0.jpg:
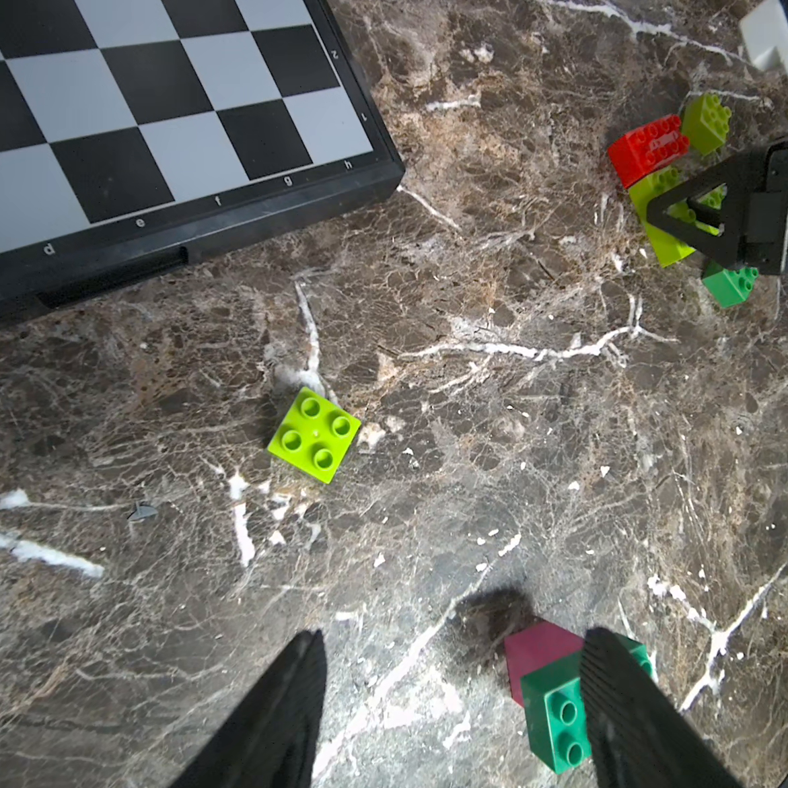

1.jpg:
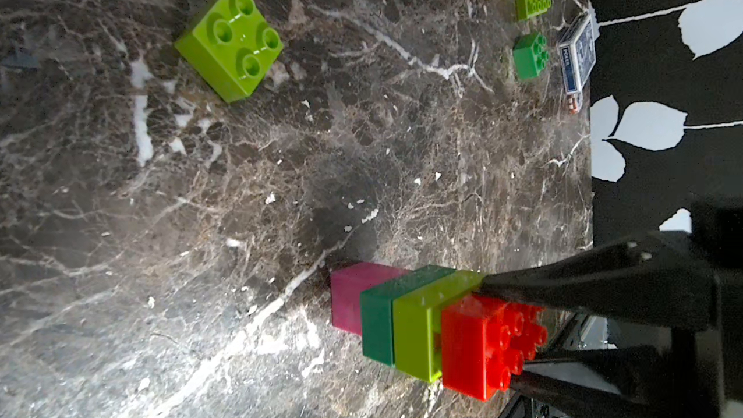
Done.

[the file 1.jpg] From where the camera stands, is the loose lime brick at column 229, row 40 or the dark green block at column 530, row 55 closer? loose lime brick
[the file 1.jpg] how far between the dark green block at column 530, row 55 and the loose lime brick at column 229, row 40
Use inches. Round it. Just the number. 14
